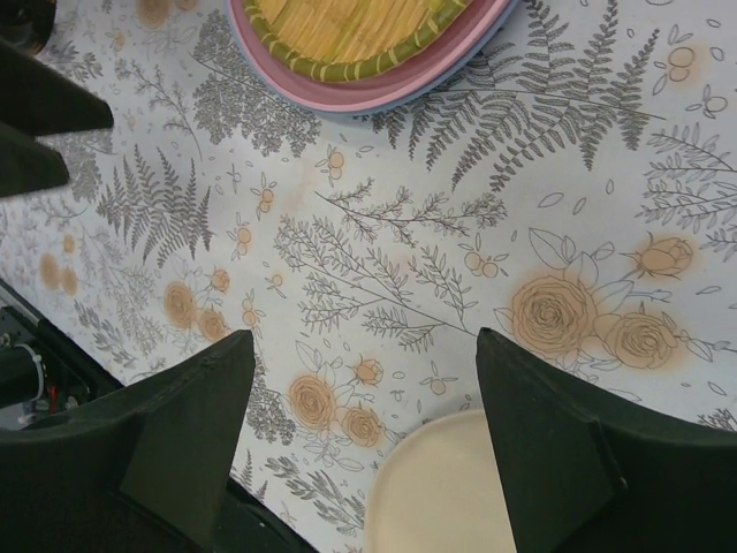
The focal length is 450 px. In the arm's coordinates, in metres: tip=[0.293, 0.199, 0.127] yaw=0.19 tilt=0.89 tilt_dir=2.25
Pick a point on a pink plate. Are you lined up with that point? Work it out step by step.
Pink plate: pixel (366, 95)
Where the gripper would land if lowered vertically: (473, 296)
Offset right in the image ≈ -0.044 m
Offset up in the image ≈ 0.102 m
Image right, in the arm's axes = (cos(yaw), sin(yaw)) = (cos(0.19), sin(0.19)) = (0.982, 0.189)
Image up, in the arm's axes = (-sin(yaw), cos(yaw)) = (-0.189, 0.982)
Move = offset right × image right + offset up × image up = -0.044 × (0.982, 0.189) + 0.102 × (-0.189, 0.982) = (-0.062, 0.092) m
Goal = tip + move = (0.293, 0.199) + (-0.062, 0.092) = (0.231, 0.291) m
Distance to move = √((-0.062)² + 0.092²) = 0.111 m
Lined up (within 0.02 m)? 0.111 ≥ 0.02, so no
